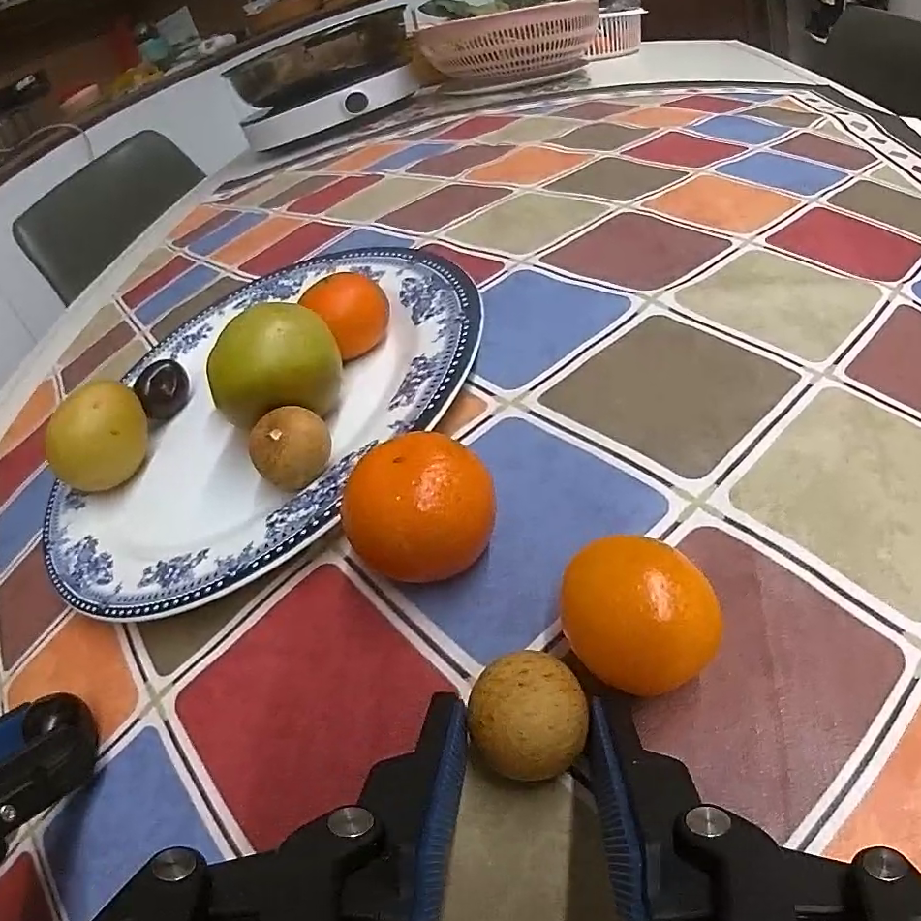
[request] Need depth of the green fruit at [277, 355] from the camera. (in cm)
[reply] About 17.6 centimeters
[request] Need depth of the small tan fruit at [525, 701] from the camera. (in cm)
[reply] About 11.2 centimeters
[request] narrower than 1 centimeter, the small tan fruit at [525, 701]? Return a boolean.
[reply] False
